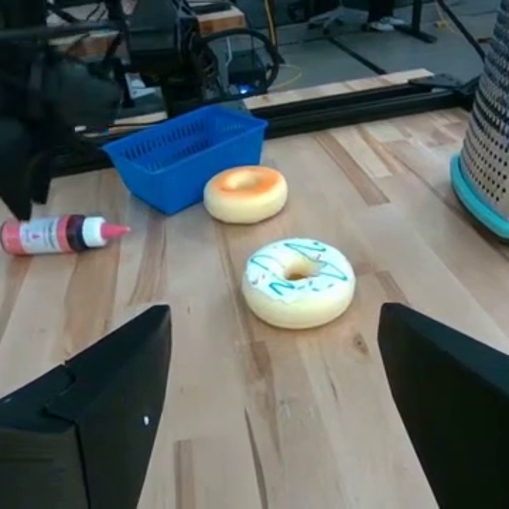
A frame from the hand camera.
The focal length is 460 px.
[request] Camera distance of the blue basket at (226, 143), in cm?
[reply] It's 47.2 cm away.
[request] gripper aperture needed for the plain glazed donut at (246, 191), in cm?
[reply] About 7.9 cm, judging by the image.
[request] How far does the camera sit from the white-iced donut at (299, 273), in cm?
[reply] It's about 34.4 cm away.
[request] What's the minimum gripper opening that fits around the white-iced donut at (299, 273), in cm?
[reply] About 7.9 cm.
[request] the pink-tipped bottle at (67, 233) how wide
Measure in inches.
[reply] The pink-tipped bottle at (67, 233): about 1.3 in.
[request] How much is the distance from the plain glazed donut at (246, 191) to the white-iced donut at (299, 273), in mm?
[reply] Estimated: 124 mm.
